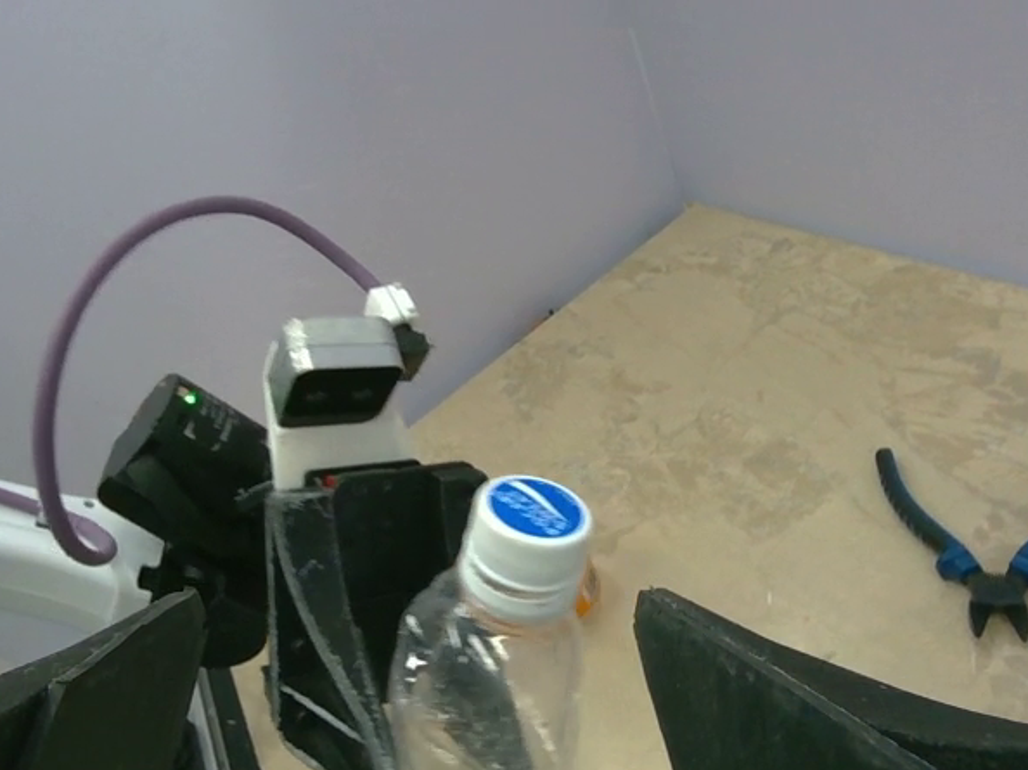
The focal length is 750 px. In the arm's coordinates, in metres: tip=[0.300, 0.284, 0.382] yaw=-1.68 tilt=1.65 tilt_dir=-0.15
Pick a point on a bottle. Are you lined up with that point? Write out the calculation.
Bottle: at (485, 667)
Where the gripper would land if lowered straight down: below the image
Error right in the image: about -0.008 m
Error up in the image: about 0.022 m
Image right, in the arm's axes = (cos(yaw), sin(yaw)) = (cos(-1.68), sin(-1.68)) = (-0.109, -0.994)
Image up, in the arm's axes = (-sin(yaw), cos(yaw)) = (0.994, -0.109)
Move = error right * image right + error up * image up = -0.008 * (-0.109, -0.994) + 0.022 * (0.994, -0.109) = (0.023, 0.006) m
Goal = tip + move = (0.300, 0.284) + (0.023, 0.006) = (0.323, 0.290) m
Distance to move = sqrt(0.023^2 + 0.006^2) = 0.024 m
Lined up (within 0.02 m)? 0.024 >= 0.02, so no
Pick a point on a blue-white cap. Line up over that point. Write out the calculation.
Blue-white cap: at (521, 561)
Where the gripper would land if lowered straight down: below the image
Error right in the image: about 0.014 m
Error up in the image: about 0.029 m
Image right, in the arm's axes = (cos(yaw), sin(yaw)) = (cos(-1.68), sin(-1.68)) = (-0.109, -0.994)
Image up, in the arm's axes = (-sin(yaw), cos(yaw)) = (0.994, -0.109)
Move = error right * image right + error up * image up = 0.014 * (-0.109, -0.994) + 0.029 * (0.994, -0.109) = (0.027, -0.017) m
Goal = tip + move = (0.300, 0.284) + (0.027, -0.017) = (0.327, 0.267) m
Distance to move = sqrt(0.027^2 + (-0.017)^2) = 0.032 m
Lined up already (within 0.02 m)? 0.032 >= 0.02, so no
